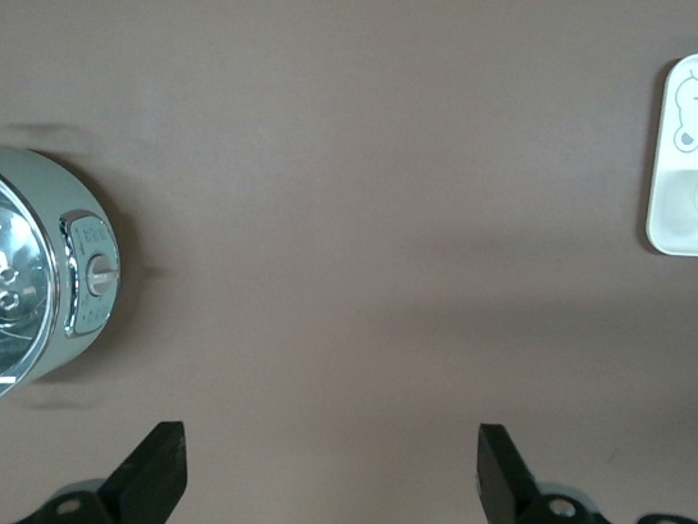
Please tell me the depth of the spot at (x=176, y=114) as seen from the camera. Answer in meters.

0.546 meters

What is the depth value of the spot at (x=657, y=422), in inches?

23.4 inches

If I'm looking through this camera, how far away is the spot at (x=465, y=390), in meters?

0.588 meters

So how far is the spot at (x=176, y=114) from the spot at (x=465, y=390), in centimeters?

45.6 centimeters

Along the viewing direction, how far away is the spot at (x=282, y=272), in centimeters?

57.0 centimeters

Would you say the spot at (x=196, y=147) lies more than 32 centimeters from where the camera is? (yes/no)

yes

